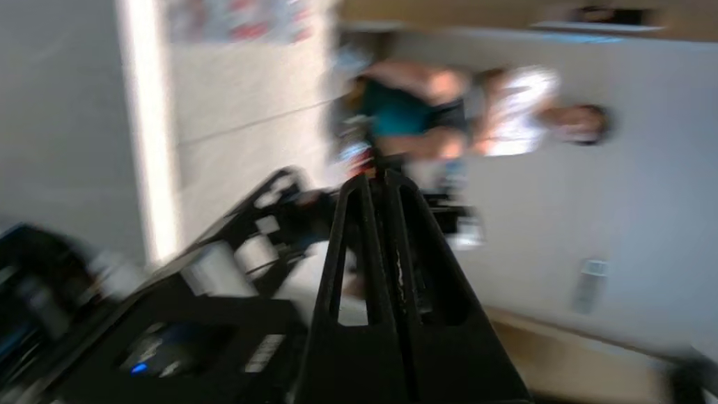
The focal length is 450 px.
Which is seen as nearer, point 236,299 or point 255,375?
point 255,375

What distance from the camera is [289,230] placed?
2.377 ft

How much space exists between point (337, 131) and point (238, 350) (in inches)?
70.55

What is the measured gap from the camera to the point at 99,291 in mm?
780

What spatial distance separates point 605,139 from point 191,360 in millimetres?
2179

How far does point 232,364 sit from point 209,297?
0.417ft

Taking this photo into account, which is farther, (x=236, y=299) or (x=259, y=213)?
(x=259, y=213)

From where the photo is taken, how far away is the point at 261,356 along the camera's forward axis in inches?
14.28

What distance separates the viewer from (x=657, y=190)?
7.055 feet

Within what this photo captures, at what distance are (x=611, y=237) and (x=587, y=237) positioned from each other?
108 millimetres

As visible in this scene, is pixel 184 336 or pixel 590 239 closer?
pixel 184 336

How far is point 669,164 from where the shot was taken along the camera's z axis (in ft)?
6.865

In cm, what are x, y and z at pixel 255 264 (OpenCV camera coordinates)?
(-16.2, 9.6, 68.7)

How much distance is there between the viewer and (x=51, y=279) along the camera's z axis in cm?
73.8

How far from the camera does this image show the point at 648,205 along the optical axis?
2189 millimetres

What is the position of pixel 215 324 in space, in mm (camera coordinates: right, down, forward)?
(-140, 118, 426)

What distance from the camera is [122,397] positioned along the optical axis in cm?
38.0

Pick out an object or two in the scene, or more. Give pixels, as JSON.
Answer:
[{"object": "person", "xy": [487, 122]}]
